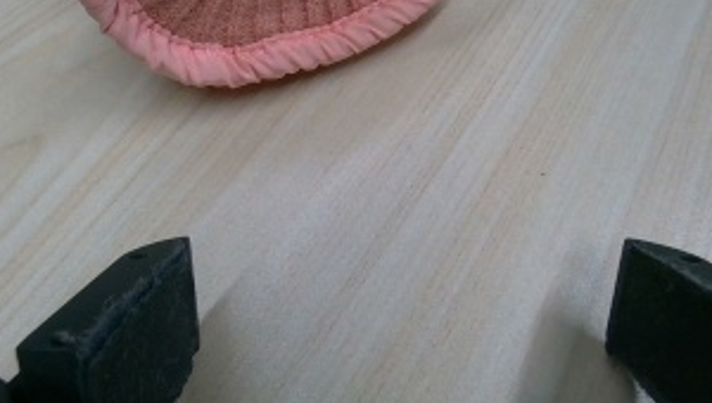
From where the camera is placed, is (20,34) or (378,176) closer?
(378,176)

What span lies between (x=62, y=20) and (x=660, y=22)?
6.73 inches

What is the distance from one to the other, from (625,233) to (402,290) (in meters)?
0.05

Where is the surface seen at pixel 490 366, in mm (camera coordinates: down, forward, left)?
(32, 99, -26)

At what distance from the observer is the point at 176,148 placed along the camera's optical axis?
12.6cm

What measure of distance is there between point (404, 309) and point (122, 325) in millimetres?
57

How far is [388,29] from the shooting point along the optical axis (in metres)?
0.13

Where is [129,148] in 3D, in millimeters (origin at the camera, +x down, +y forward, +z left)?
(-13, 126, 55)

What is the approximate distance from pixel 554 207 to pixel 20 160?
127 mm

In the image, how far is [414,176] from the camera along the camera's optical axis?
0.12 m

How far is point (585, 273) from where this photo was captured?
0.11 m

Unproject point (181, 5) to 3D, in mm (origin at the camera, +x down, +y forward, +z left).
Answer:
(-42, 114, 38)

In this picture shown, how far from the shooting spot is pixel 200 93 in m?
0.14

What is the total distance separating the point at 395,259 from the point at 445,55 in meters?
0.06

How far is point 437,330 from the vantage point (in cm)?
10.3

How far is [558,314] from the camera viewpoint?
0.10m

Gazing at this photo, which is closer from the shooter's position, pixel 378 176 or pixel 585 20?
pixel 378 176

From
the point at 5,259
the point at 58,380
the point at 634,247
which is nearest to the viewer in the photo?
the point at 58,380

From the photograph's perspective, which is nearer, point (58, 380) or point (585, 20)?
point (58, 380)

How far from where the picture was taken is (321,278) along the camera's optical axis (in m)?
0.11

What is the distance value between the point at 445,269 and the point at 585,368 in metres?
0.03

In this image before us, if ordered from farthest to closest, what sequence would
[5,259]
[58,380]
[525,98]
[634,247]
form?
[525,98]
[5,259]
[634,247]
[58,380]

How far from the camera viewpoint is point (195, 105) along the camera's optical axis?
0.437ft
